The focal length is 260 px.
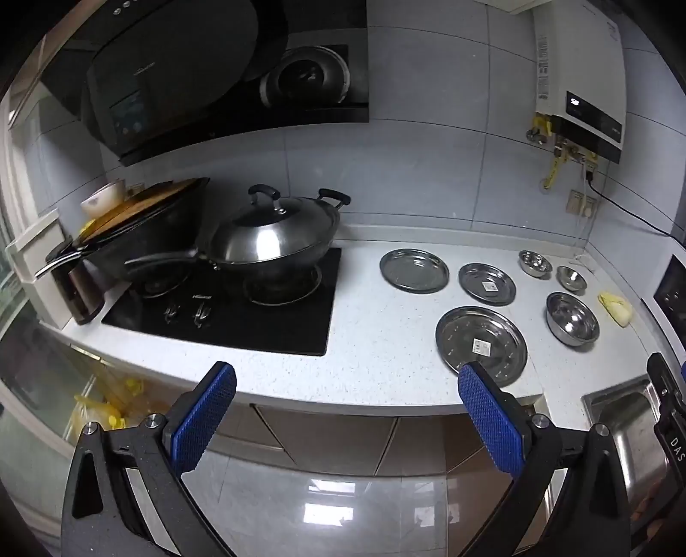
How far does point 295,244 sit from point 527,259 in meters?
0.723

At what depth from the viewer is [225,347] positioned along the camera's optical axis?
19.33 inches

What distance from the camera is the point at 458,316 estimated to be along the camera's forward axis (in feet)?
1.720

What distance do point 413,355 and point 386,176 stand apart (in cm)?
50.5

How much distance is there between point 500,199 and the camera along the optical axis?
2.245 ft

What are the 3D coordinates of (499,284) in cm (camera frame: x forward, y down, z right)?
(62.4, -0.3, 43.1)

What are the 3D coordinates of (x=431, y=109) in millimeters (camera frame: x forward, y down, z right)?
(557, -472, 240)

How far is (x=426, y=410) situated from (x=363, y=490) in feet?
2.709

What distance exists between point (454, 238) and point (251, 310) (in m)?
0.649

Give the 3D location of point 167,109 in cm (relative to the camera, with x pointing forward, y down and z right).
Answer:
(32.0, -32.8, -32.2)

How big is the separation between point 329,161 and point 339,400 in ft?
2.029

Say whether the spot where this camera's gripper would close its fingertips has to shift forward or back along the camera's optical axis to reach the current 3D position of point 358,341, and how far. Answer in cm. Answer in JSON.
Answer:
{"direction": "forward", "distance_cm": 37.3}

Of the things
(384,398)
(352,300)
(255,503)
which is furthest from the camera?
(255,503)

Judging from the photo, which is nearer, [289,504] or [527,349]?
[527,349]

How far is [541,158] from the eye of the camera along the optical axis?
22.15 inches

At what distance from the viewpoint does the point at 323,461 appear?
28.00 inches

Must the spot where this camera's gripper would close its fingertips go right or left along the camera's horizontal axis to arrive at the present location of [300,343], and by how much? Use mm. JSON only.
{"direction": "left", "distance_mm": 79}

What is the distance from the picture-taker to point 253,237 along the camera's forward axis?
47.1 cm

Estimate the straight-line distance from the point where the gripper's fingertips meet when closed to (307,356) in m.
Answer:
0.365

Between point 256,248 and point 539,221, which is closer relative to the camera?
point 256,248

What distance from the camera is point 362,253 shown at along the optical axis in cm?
76.7

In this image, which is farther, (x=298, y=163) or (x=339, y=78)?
(x=298, y=163)

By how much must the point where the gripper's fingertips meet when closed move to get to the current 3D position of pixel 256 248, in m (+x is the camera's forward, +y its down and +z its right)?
(0.332, -0.103, -0.156)

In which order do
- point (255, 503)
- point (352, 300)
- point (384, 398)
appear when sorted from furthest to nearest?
point (255, 503) → point (352, 300) → point (384, 398)

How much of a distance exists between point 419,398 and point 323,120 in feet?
2.115

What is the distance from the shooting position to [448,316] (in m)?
0.524

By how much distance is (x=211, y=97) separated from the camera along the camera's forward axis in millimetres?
317
